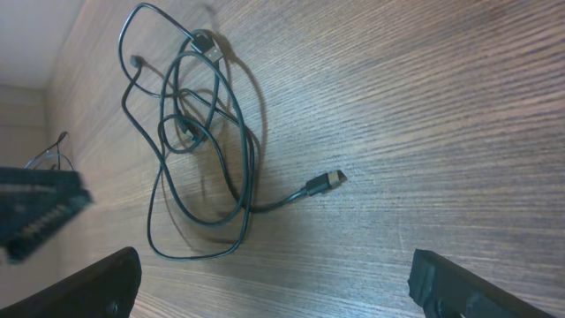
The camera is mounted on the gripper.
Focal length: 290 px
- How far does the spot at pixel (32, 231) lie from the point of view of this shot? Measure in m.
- Looking through the camera, the spot at pixel (32, 231) is about 0.245 m away.
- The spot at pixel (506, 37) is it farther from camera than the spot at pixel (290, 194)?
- No
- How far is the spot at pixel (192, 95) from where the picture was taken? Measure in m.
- Along the camera's viewing axis, the spot at pixel (192, 95) is 0.285 m out.
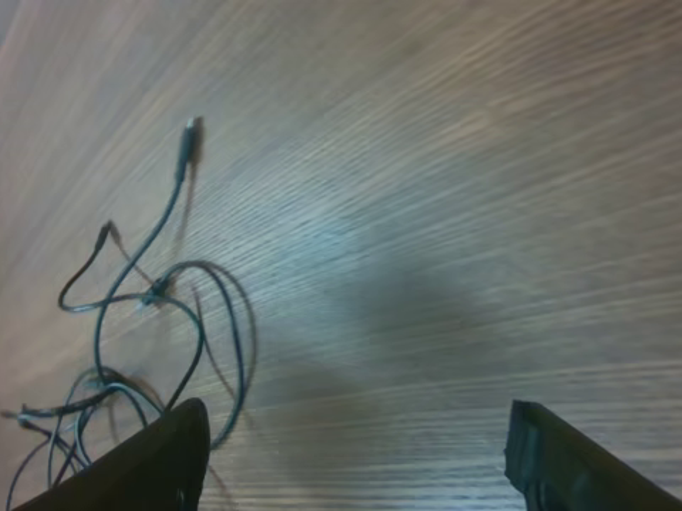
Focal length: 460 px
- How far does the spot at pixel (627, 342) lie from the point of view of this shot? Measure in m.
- Looking through the camera, the spot at pixel (627, 342) is about 0.146 m away.
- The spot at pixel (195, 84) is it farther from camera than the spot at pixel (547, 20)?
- Yes
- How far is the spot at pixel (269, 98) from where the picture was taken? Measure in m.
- Along the camera's viewing axis, the spot at pixel (269, 98) is 0.255 m out.
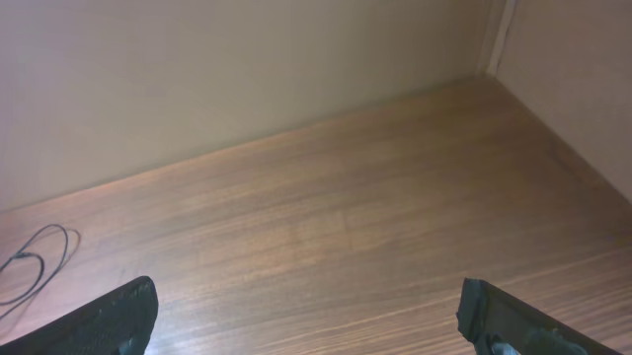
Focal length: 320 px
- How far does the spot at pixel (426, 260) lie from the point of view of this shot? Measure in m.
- Looking through the camera, the spot at pixel (426, 260) is about 0.561 m away.
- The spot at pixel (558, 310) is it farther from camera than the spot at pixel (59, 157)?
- No
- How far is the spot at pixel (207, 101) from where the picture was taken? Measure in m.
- Along the camera's viewing axis, the spot at pixel (207, 101) is 0.747 m out.
